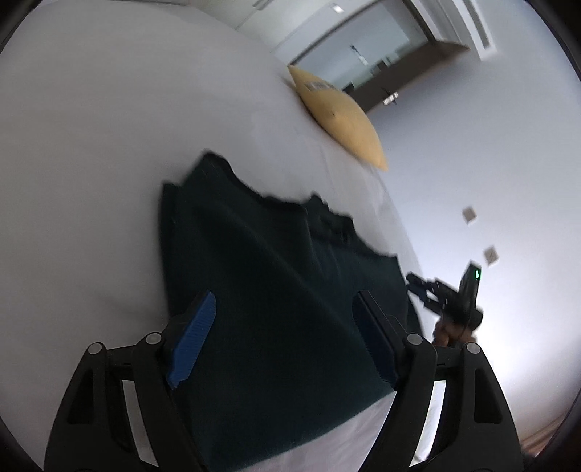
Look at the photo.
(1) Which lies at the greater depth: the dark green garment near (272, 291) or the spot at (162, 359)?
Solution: the dark green garment near (272, 291)
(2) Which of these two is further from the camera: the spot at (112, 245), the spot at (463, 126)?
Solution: the spot at (463, 126)
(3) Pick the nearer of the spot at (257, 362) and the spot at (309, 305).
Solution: the spot at (257, 362)
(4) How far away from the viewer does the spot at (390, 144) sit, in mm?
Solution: 1929 mm
